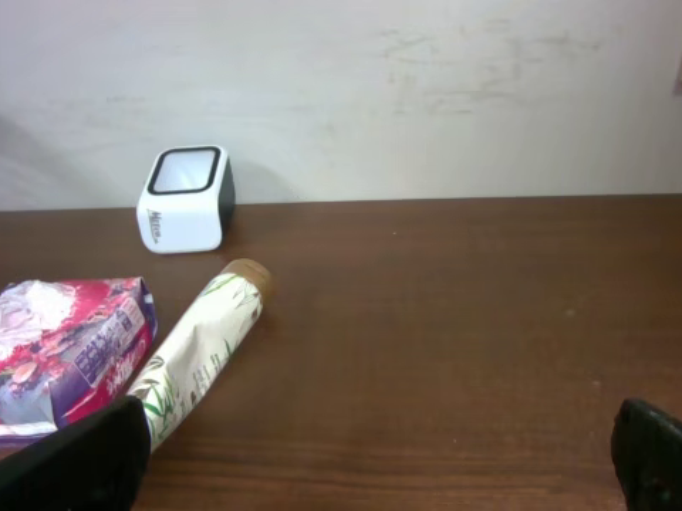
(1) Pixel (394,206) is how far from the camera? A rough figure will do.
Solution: 24 in or so.
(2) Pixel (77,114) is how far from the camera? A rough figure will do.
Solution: 24 in or so.
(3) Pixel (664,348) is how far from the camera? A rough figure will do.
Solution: 13 in or so.
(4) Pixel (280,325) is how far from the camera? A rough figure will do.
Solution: 16 in or so.
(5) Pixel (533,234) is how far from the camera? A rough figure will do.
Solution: 20 in or so.
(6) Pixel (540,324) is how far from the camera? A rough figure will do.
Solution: 15 in or so.
